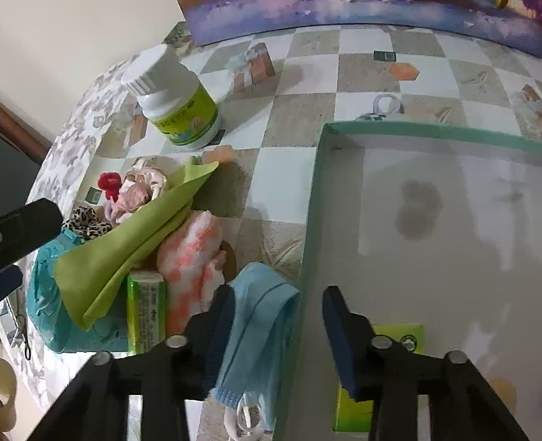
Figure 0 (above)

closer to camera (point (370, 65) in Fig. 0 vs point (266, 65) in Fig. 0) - point (370, 65) in Fig. 0
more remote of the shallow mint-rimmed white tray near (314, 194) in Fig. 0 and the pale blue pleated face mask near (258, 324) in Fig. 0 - the shallow mint-rimmed white tray
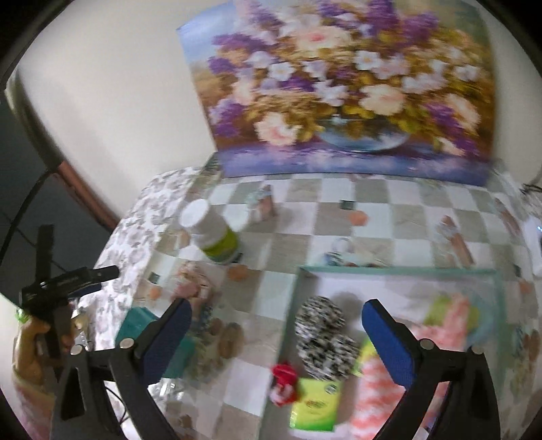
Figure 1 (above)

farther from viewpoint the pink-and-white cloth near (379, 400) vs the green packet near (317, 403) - the green packet
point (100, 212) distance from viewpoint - 110.8 cm
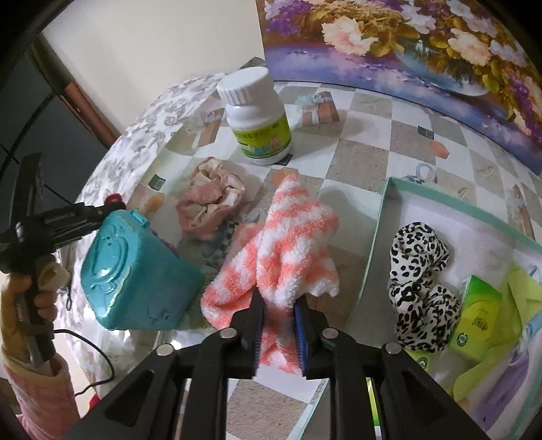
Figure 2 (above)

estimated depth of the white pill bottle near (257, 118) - 16.5 cm
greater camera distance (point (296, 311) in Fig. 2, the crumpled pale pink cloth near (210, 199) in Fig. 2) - the crumpled pale pink cloth near (210, 199) in Fig. 2
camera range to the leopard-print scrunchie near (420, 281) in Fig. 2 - 11.3 cm
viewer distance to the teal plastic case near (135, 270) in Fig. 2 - 10.7 cm
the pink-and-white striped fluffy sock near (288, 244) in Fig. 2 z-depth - 10.4 cm
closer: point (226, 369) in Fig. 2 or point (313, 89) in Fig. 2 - point (226, 369) in Fig. 2
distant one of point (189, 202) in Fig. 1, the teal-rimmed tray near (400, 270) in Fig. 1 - point (189, 202) in Fig. 1
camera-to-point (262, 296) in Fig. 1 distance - 28.1 cm
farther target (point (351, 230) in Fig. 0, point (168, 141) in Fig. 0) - point (168, 141) in Fig. 0
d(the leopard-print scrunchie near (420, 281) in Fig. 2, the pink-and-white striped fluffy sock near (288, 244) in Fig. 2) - 9.5 cm
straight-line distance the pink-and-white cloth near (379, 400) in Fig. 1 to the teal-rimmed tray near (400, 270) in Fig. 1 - 15.0 cm
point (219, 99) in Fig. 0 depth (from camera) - 27.4 cm
